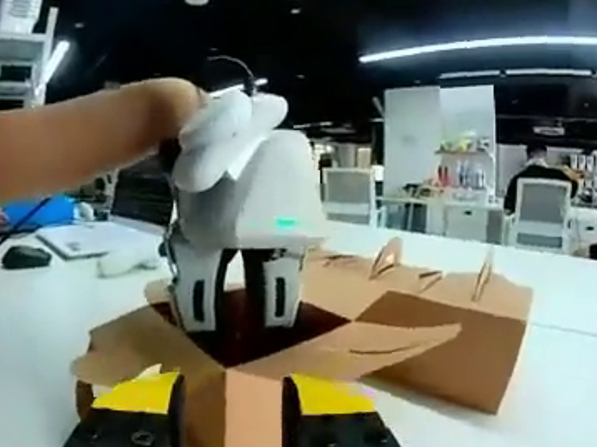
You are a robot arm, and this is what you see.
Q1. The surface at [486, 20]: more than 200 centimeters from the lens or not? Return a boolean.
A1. true

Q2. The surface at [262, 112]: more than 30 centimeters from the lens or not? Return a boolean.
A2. false

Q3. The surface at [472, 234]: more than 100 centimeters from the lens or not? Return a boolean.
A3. true

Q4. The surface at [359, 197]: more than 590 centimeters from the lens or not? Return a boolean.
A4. false

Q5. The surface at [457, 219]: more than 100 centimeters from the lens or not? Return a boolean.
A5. true

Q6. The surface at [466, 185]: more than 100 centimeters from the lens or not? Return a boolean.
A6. true

